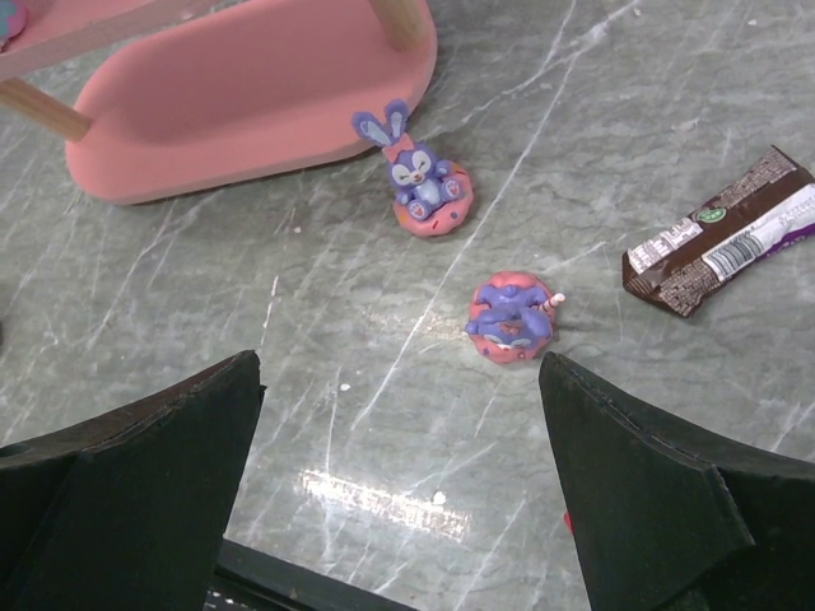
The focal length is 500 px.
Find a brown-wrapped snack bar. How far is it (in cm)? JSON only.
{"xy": [726, 234], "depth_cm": 29.8}
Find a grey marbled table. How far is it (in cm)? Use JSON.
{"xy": [255, 320], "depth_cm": 42.4}
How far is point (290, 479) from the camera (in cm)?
38.2
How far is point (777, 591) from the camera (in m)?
0.055
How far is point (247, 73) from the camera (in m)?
0.452
